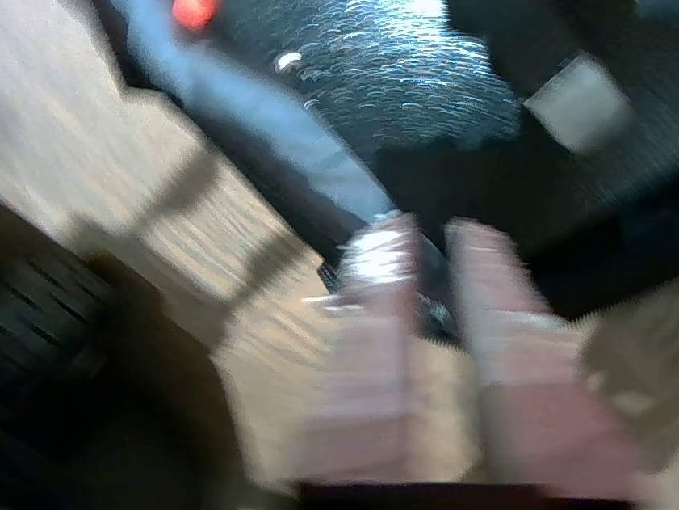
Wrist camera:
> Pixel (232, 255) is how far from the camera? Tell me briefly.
The distance from the camera to pixel (232, 255) is 465 millimetres.
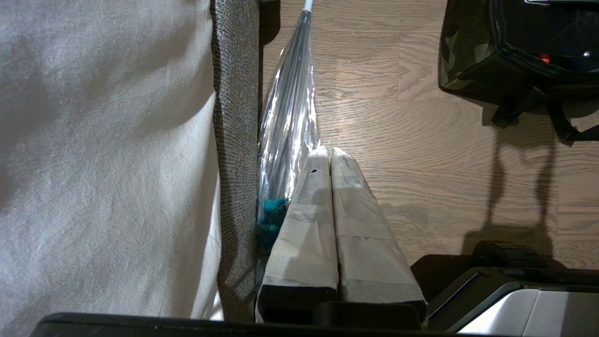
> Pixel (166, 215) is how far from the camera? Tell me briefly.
The distance from the camera to pixel (166, 215) is 169 millimetres.
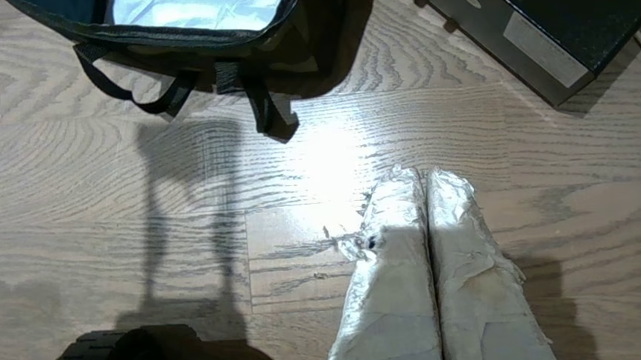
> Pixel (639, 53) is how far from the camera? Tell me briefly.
The distance from the camera to pixel (639, 53) is 545 millimetres.
